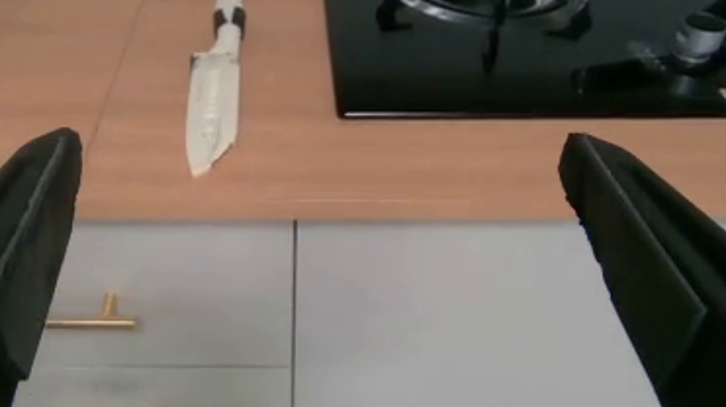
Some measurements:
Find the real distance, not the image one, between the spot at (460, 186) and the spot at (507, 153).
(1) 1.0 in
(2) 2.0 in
(2)
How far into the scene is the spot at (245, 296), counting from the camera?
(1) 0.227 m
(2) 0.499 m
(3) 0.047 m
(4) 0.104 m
(2)
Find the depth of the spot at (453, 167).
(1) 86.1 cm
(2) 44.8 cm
(2)
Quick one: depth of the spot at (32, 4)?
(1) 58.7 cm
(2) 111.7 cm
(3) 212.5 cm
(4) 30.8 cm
(1)
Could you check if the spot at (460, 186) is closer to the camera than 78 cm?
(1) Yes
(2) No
(1)
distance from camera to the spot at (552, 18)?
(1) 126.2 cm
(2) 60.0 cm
(2)
